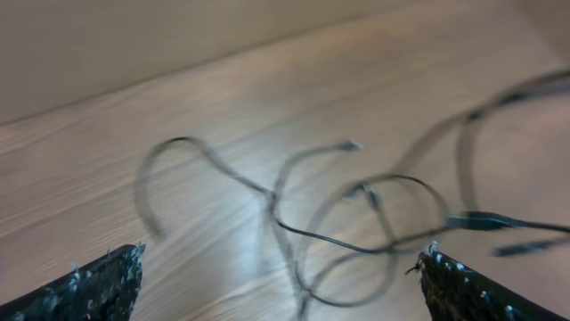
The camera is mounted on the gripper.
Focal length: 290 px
The distance from the camera to the surface at (440, 62) comes out to 24.8 inches.
From the camera's viewpoint, the closer of the surface at (360, 250) and the surface at (373, 80) is the surface at (360, 250).
A string stretched from the surface at (230, 119) to the surface at (440, 62) would measure 18.7 inches.
Seen from the camera, the surface at (420, 261) lies at a depth of 18.6 inches.
